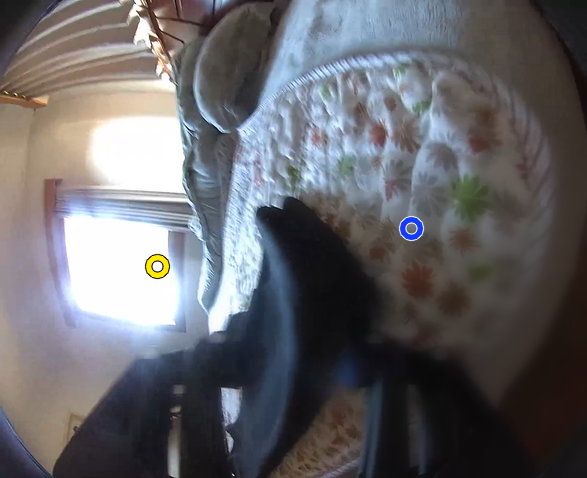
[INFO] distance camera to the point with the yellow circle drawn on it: 2.24 m.
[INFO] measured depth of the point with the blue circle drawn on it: 0.08 m.
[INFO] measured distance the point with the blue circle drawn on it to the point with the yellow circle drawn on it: 2.72 m.
